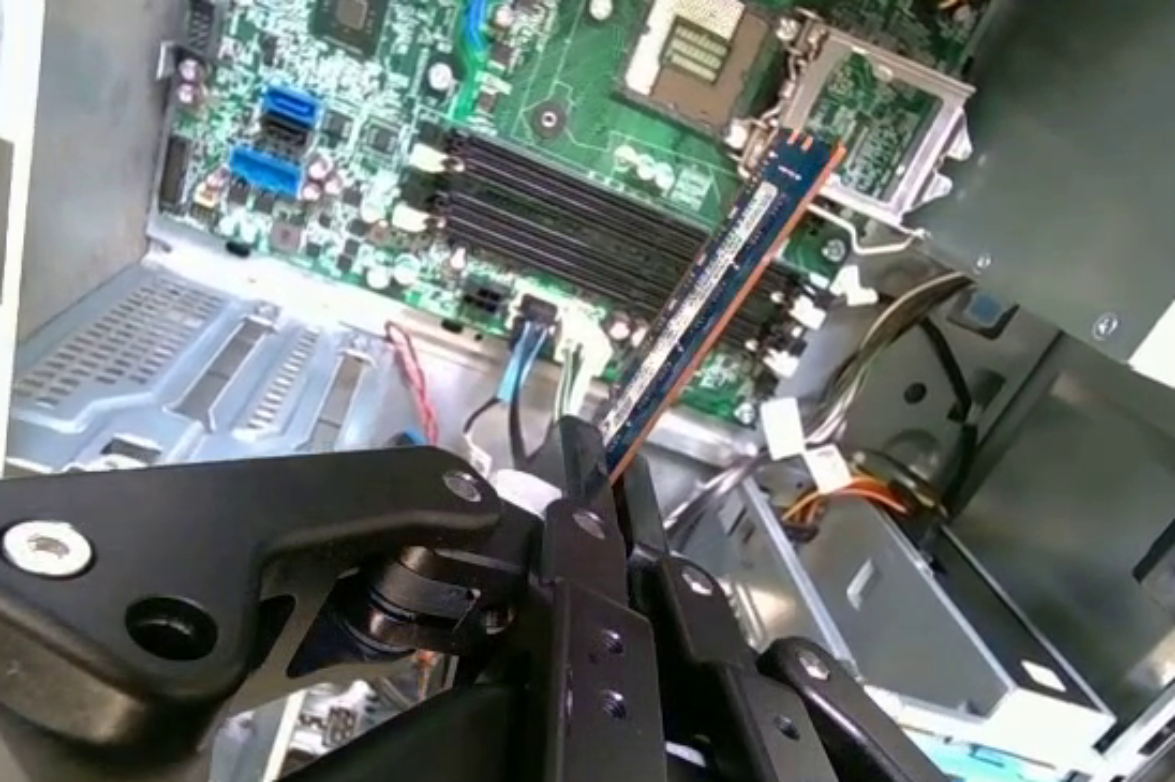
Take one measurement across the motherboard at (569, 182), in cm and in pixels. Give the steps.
Actual size ≈ 26.8 cm
Edges: (159, 182), (938, 182)
Apparent size = 938 - 159 = 779 px
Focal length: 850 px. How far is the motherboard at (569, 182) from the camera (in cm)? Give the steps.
Depth = focal length * actual size / apparent size = 850 * 26.8 / 779 = 29.2 cm
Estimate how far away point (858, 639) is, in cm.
32.6
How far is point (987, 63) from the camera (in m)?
0.289
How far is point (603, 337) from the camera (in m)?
0.322
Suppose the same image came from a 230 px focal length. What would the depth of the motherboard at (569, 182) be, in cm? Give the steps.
Depth = focal length * actual size / apparent size = 230 * 26.8 / 779 = 7.9 cm
